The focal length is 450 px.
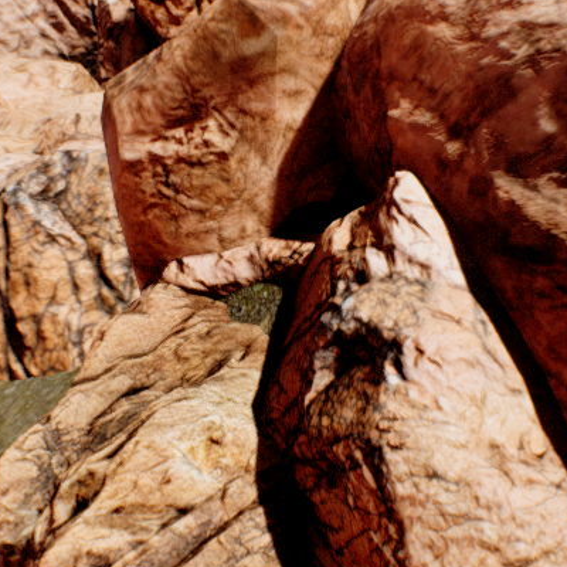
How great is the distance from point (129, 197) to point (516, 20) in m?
4.10

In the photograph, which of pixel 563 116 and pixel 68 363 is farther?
pixel 68 363

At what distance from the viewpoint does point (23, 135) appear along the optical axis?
1512 inches

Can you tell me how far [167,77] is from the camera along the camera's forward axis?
14.5ft

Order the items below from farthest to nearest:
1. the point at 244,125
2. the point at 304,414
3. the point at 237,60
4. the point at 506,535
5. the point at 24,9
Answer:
1. the point at 24,9
2. the point at 244,125
3. the point at 237,60
4. the point at 304,414
5. the point at 506,535

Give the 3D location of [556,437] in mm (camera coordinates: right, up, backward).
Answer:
(1554, -853, -2725)

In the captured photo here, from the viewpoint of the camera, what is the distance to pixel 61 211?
19.9 meters

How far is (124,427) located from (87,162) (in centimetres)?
1858

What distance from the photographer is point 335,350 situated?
10.3 ft

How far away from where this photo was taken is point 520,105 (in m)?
2.77

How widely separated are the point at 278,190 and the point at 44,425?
3.06m

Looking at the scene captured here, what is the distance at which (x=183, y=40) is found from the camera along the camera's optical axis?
426 cm

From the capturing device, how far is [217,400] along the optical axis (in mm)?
3867

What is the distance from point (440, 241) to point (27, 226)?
19655 mm

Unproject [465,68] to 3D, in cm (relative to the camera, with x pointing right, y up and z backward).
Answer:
(128, 151, -299)

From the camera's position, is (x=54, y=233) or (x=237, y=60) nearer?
(x=237, y=60)

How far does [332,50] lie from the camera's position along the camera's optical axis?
4.26 m

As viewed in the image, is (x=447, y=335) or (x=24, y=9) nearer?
(x=447, y=335)

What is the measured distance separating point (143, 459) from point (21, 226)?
60.6 feet

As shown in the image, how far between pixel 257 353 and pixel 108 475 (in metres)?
1.46

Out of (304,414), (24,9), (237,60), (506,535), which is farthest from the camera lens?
(24,9)

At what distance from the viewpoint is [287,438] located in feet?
11.8

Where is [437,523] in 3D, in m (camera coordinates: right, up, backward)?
(0.80, -1.22, -2.55)
